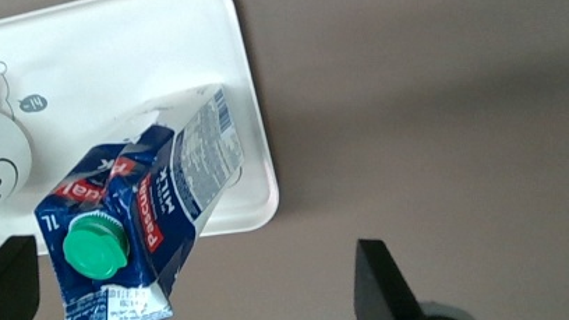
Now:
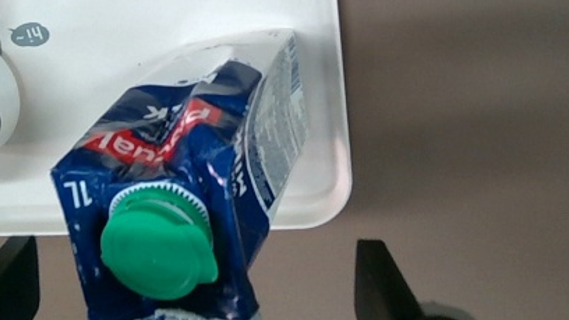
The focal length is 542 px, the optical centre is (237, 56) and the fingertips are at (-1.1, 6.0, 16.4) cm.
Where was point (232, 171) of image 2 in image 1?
[154, 198]
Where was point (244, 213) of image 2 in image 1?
[172, 223]
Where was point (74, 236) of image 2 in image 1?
[50, 247]
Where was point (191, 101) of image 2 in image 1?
[118, 158]
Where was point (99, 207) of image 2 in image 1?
[63, 229]
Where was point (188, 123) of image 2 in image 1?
[112, 174]
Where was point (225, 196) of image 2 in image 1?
[128, 217]
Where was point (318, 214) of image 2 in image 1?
[260, 218]
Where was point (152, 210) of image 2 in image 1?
[87, 228]
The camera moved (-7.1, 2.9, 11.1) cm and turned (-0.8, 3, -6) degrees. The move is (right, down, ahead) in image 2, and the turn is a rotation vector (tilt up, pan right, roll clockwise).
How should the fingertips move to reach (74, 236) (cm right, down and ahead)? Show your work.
Match in image 1: (50, 247)
Lens distortion: small
Corrected for the turn = (50, 247) rotated by (0.8, -3, 6) degrees = (0, 220)
Parallax in x = 0 - 74 = -74 px
Pixels from centre = 0 - 237 = -237 px
Depth = (focal length * move right - pixels from centre * move ahead) / parallax = (542 * (-7.1) - (-237) * 11.1) / (-74) = (-3848.2 - (-2630.7)) / (-74) = -1217.5 / (-74) = 16.5 cm
Right of the camera = (x - centre x) * depth / focal length = (74 - 237) * 16.5 / 542 = -5.0 cm
Down from the camera = (y - centre y) * depth / focal length = (236 - 56) * 16.5 / 542 = 5.5 cm
Offset = (right, down, depth) - fingertips = (-5.0, 5.5, 16.5) - (-1.1, 6.0, 16.4) = (-3.9, -0.5, 0.1) cm
Would the fingertips close on that exact spot? maybe
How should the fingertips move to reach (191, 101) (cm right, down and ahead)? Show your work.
Match in image 1: (118, 158)
Lens distortion: small
Corrected for the turn = (118, 158) rotated by (0.8, -3, 6) degrees = (78, 137)
Parallax in x = 78 - 191 = -113 px
Pixels from centre = 78 - 237 = -159 px
Depth = (focal length * move right - pixels from centre * move ahead) / parallax = (542 * (-7.1) - (-159) * 11.1) / (-113) = (-3848.2 - (-1764.9)) / (-113) = -2083.3 / (-113) = 18.4 cm
Right of the camera = (x - centre x) * depth / focal length = (191 - 237) * 18.4 / 542 = -1.6 cm
Down from the camera = (y - centre y) * depth / focal length = (101 - 56) * 18.4 / 542 = 1.5 cm
Offset = (right, down, depth) - fingertips = (-1.6, 1.5, 18.4) - (-1.1, 6.0, 16.4) = (-0.5, -4.5, 2.0) cm
Would the fingertips close on that exact spot? no
